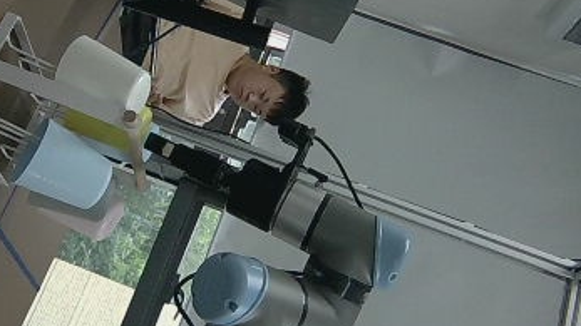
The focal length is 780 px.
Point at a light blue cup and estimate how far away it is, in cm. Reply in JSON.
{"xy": [54, 164], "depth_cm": 76.6}
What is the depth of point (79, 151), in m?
0.78
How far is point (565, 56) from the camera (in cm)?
290.1
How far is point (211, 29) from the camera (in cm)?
131.7
